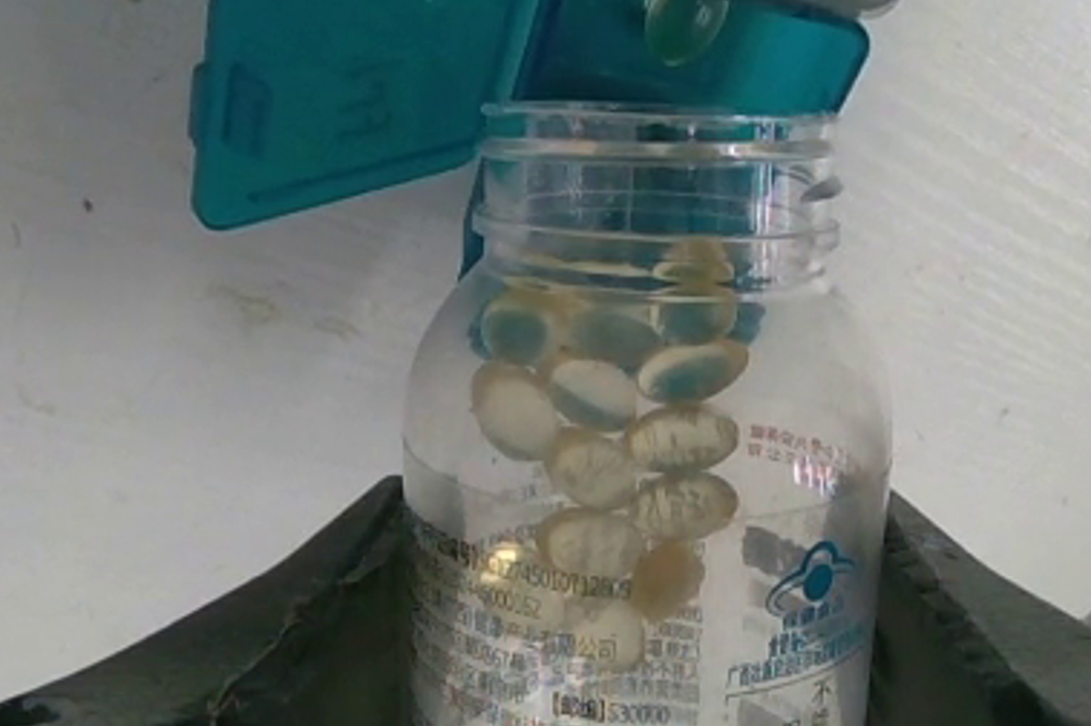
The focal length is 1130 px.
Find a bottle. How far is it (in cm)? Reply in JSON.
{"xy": [652, 416], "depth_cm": 10.1}
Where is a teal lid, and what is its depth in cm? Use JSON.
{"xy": [349, 70], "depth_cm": 10.7}
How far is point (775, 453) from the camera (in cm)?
10.3
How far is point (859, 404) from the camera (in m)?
0.11
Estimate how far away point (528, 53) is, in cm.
12.7
